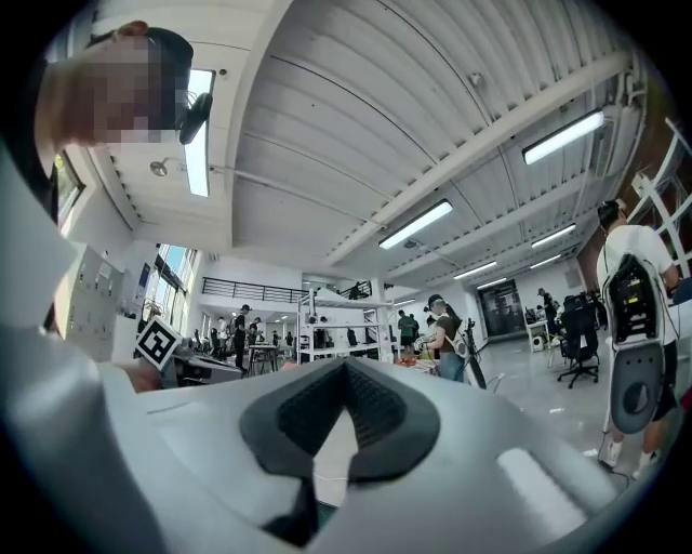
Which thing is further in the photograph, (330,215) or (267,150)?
(330,215)

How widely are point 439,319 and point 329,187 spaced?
1.943 meters

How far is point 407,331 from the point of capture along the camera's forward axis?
4.174m

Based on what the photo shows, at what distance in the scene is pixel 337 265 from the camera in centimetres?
352.1

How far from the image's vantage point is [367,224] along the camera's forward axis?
7.855 feet

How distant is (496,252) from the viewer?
137.07 inches

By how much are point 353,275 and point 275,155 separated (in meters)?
2.874

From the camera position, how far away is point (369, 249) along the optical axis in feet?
10.570

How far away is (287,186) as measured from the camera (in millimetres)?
1618

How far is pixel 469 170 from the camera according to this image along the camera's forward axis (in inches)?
58.48

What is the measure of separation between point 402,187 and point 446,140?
0.742 m

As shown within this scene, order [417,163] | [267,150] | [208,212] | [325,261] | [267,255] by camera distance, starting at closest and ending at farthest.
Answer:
[267,150] → [417,163] → [208,212] → [267,255] → [325,261]

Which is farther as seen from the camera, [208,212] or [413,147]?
[208,212]

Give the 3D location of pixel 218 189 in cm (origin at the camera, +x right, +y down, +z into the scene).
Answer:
(-155.3, -104.8, 154.2)

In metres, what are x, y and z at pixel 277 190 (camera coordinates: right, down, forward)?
(-0.837, -1.027, 1.748)

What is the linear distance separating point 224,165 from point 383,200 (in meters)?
1.850

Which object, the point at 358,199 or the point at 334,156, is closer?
the point at 334,156

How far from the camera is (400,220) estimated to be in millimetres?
2407

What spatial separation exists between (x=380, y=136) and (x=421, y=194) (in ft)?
2.570

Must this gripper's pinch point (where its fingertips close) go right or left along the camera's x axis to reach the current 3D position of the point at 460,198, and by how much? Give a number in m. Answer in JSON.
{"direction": "right", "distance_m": 1.643}

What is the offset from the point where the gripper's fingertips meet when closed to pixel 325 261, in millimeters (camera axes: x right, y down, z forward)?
(-428, -361, 3283)

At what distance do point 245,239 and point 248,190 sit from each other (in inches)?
45.49

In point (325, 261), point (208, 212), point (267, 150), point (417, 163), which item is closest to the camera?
point (267, 150)

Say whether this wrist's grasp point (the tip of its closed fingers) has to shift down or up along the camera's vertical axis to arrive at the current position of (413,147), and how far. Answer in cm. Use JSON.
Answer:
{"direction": "up", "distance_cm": 134.4}

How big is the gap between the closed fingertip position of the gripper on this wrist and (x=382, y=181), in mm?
2040

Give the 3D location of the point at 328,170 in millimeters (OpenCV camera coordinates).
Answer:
(-199, -1137, 1567)

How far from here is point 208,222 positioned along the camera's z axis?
6.576 ft
